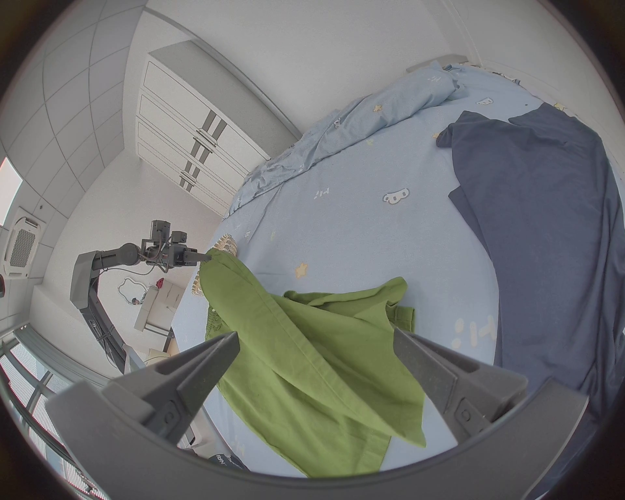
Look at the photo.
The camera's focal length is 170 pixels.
Now find how far pixel (312, 282) is from pixel (182, 149). Report lengths in centimetres. Return JSON. -> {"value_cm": 202.4}
Pixel (270, 381) and pixel (188, 218): which of them is farther from the lens? Return JSON. -> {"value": "pixel (188, 218)"}
Which is farther from the spot the photo was taken from, pixel (311, 286) or pixel (387, 375)? Return JSON. -> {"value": "pixel (311, 286)"}
camera to pixel (210, 150) distance pls
Report lengths in centimetres. Return JSON. -> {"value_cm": 130.5}
